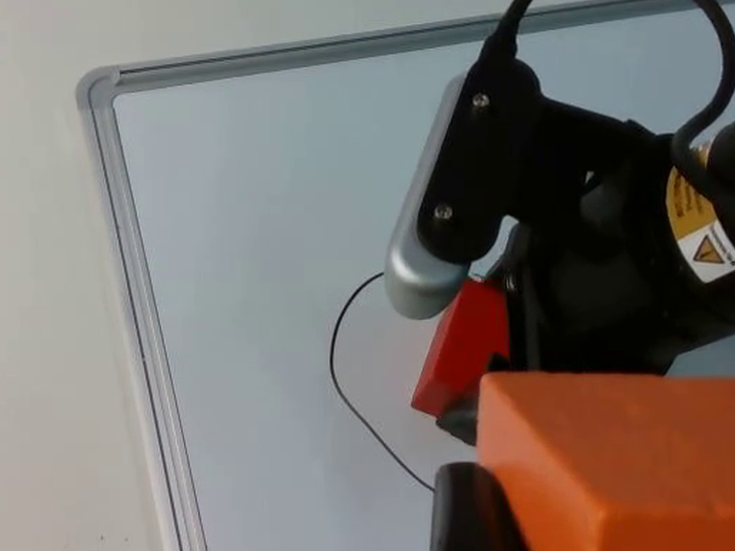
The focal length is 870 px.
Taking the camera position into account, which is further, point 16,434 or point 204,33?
point 204,33

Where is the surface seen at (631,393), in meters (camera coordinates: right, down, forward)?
(0.037, 0.016, 0.123)

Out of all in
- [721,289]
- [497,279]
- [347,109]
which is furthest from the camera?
[347,109]

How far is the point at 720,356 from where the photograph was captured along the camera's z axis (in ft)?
1.467

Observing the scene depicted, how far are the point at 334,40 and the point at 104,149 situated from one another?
14.4cm

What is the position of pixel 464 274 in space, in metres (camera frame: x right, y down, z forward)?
(0.029, 0.000, 0.260)

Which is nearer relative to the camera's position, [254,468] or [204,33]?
[254,468]

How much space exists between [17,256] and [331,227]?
0.502ft

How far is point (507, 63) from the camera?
286 millimetres

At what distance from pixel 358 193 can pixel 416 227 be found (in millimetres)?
200

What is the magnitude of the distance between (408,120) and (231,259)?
5.10 inches

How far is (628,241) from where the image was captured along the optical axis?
28.7cm

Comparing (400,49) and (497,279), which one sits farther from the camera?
(400,49)

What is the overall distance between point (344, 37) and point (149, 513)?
0.920 ft

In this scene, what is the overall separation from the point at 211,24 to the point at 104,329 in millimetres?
192

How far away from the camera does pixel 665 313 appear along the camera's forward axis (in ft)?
0.927

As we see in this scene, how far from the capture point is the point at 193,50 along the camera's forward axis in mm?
489

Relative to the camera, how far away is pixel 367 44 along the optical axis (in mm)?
502

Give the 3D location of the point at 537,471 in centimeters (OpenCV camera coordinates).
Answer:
(1.9, 2.2, 10.1)

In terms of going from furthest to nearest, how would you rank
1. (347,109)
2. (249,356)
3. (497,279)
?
1. (347,109)
2. (249,356)
3. (497,279)

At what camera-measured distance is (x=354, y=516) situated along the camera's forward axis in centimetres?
38.8

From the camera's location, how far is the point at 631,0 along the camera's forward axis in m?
0.547

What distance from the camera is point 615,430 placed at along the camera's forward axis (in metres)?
0.106
